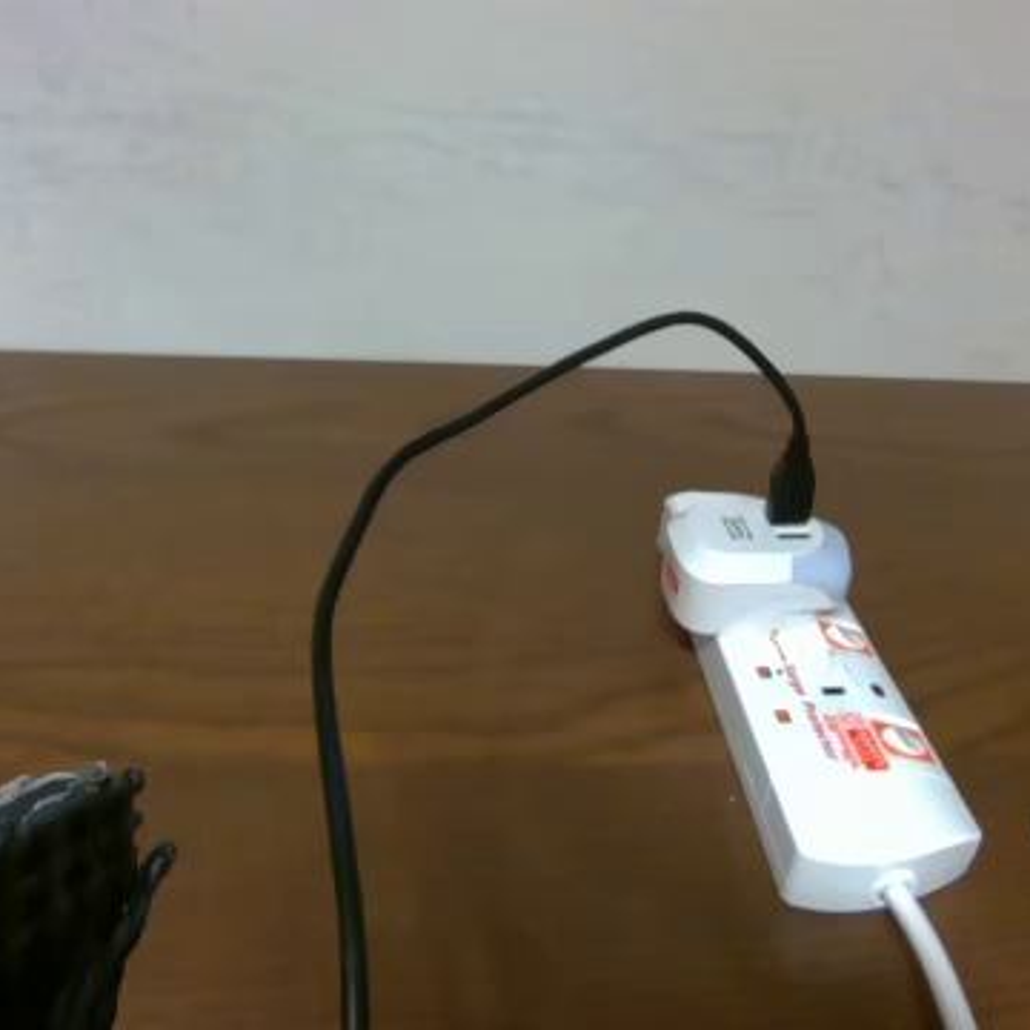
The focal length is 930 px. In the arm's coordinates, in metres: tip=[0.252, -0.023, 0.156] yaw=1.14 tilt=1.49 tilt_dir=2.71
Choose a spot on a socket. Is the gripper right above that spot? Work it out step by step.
Socket: pixel (834, 728)
Spot straight below the gripper: below the image
Offset right in the image: about 0.090 m
Offset up in the image: about 0.167 m
Image right, in the arm's axes = (cos(yaw), sin(yaw)) = (cos(1.14), sin(1.14)) = (0.418, 0.909)
Image up, in the arm's axes = (-sin(yaw), cos(yaw)) = (-0.909, 0.418)
Move = offset right * image right + offset up * image up = 0.090 * (0.418, 0.909) + 0.167 * (-0.909, 0.418) = (-0.114, 0.152) m
Target = tip + move = (0.252, -0.023) + (-0.114, 0.152) = (0.138, 0.129) m
Distance to move = sqrt((-0.114)^2 + 0.152^2) = 0.190 m
Lined up (within 0.02 m)? 0.190 >= 0.02, so no
